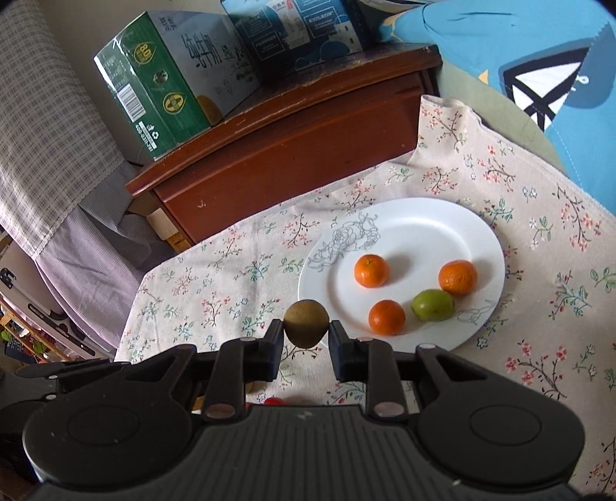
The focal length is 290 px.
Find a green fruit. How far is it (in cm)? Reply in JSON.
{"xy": [432, 304], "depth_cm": 20.6}
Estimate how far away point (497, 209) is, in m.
0.26
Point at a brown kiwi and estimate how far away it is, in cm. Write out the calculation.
Pixel: (305, 323)
Endpoints: (289, 339), (322, 306)
Size in pixels = √((322 − 289)² + (339 − 306)²) = 47 px
Physical size ≈ 2.5 cm
Depth = focal length × physical size / size in pixels = 290 × 2.5 / 47 = 15.4 cm
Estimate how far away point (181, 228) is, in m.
0.47
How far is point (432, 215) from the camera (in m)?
0.29
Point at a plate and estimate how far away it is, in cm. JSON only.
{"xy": [423, 215], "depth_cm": 30.3}
